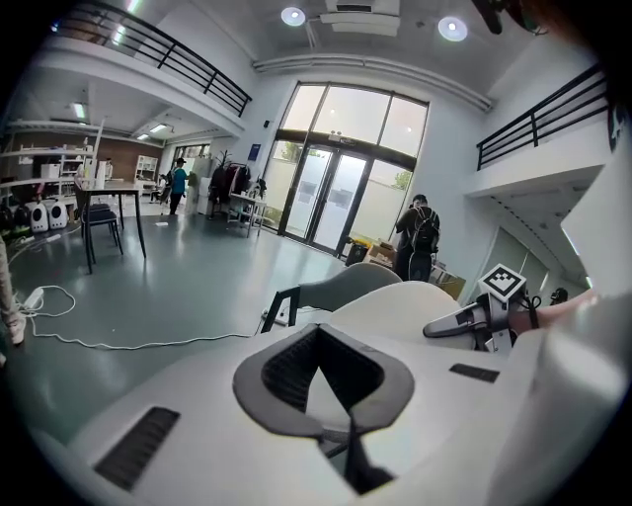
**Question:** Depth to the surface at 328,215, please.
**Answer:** Roughly 134.6 in

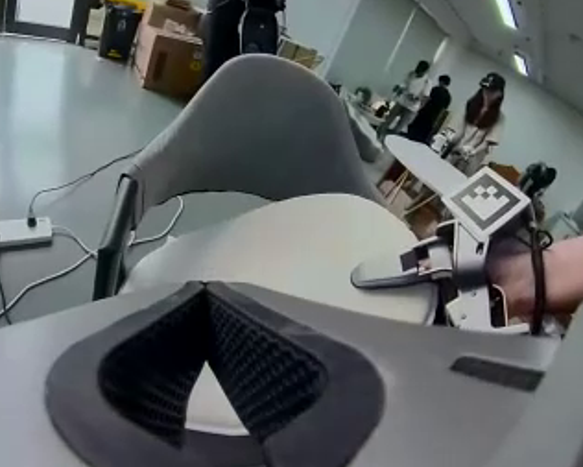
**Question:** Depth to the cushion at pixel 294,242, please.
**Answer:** Roughly 14.0 in

